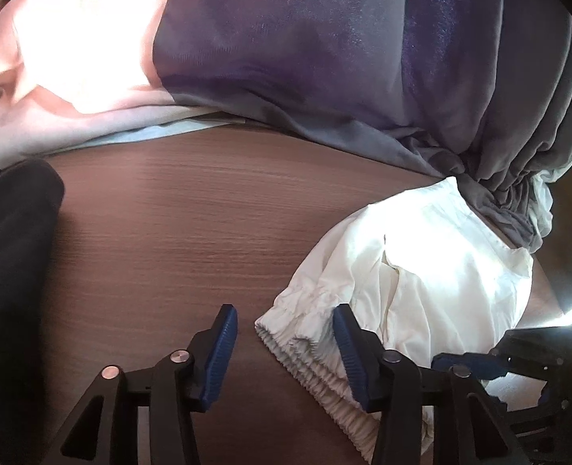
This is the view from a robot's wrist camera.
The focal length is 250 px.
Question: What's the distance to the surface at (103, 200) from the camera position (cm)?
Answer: 16.9 cm

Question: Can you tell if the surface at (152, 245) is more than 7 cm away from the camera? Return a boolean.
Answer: True

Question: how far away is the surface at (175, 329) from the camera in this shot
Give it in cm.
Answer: 12.3 cm

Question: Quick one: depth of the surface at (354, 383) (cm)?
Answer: 7.4 cm

